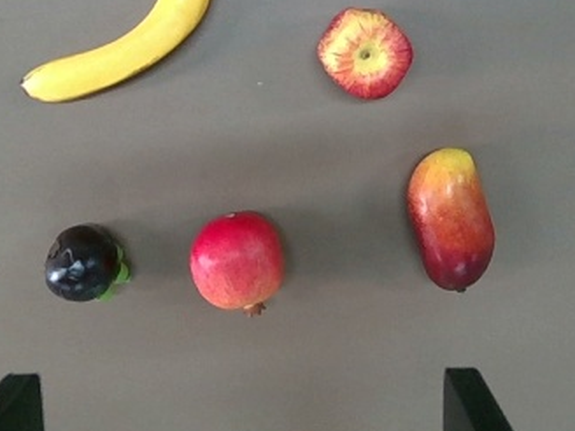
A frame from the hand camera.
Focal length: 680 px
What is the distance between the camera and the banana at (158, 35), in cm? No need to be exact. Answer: 53 cm.
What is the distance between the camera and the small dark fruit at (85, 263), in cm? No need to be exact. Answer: 55 cm.
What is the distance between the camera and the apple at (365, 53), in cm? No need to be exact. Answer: 51 cm.
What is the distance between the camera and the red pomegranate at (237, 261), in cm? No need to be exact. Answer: 54 cm.
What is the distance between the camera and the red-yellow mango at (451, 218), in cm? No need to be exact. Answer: 55 cm.
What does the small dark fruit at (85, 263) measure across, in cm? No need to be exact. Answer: 6 cm.
